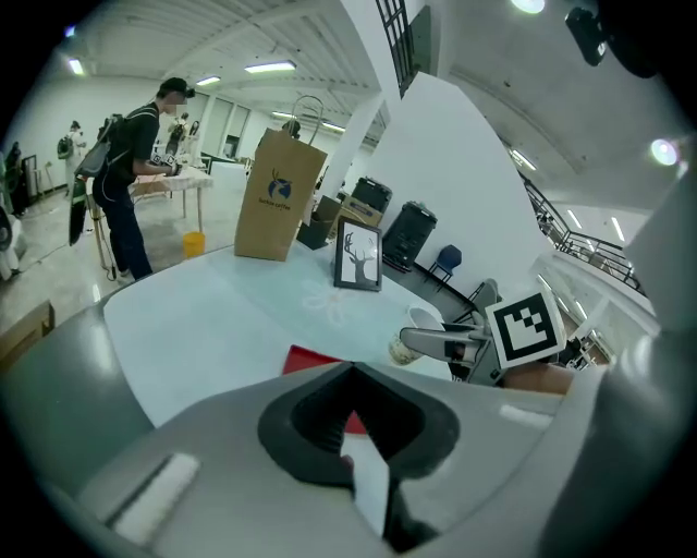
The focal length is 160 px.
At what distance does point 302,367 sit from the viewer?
21.6cm

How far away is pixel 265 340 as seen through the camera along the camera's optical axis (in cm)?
22.7

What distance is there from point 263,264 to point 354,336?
0.266 meters

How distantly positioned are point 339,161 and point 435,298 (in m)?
2.776

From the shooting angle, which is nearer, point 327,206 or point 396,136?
point 327,206

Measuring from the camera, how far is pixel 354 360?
26.9cm

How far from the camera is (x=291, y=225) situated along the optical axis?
34.4 centimetres

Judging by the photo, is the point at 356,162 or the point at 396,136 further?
the point at 356,162

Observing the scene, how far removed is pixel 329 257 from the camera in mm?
529

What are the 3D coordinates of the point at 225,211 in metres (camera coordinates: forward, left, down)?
(2.229, 2.054, -1.145)

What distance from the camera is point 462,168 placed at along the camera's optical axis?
2.144 meters

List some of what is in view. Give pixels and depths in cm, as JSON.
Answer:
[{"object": "cup", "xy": [400, 351], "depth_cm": 23.2}, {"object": "tray", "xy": [312, 358], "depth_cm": 23.4}]

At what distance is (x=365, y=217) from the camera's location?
2.274m

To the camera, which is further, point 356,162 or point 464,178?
point 356,162

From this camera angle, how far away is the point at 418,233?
2351 millimetres

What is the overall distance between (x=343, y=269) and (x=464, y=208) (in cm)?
306.4

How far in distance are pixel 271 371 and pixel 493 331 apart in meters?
0.271

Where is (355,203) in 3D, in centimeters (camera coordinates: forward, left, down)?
(224.9, -8.1, -112.7)
